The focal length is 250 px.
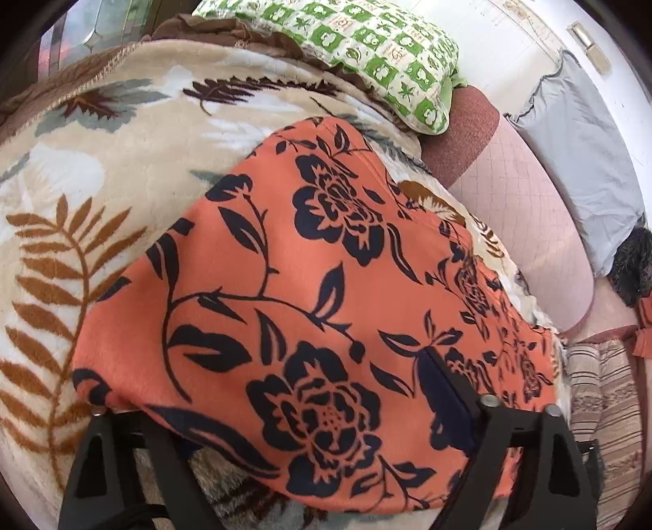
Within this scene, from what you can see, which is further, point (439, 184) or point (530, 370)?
point (439, 184)

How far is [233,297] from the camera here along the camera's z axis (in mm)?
105

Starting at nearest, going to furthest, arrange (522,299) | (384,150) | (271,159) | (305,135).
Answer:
1. (271,159)
2. (305,135)
3. (384,150)
4. (522,299)

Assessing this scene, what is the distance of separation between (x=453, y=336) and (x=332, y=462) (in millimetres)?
126

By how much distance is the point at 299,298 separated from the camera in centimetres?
12.3

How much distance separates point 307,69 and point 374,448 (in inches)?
15.83

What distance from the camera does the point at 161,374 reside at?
0.069 meters

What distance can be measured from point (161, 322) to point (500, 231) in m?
0.577

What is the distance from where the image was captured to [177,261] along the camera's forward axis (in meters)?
0.097

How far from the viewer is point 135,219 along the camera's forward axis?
0.115m

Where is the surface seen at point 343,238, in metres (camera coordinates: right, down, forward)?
(0.010, -0.016, 0.145)

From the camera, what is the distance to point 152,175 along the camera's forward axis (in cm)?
13.3

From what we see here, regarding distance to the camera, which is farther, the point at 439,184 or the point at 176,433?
the point at 439,184

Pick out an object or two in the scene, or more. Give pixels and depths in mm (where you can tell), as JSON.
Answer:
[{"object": "green pillow", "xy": [367, 53]}, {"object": "blanket", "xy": [101, 171]}, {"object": "pink cushion", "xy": [527, 212], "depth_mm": 405}, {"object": "orange garment", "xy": [327, 286], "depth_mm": 132}]

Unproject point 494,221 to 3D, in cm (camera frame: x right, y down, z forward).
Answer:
(35.3, -9.7, 43.7)

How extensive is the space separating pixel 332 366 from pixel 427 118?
365 millimetres

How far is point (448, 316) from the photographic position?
175 millimetres

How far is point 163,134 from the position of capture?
154 millimetres
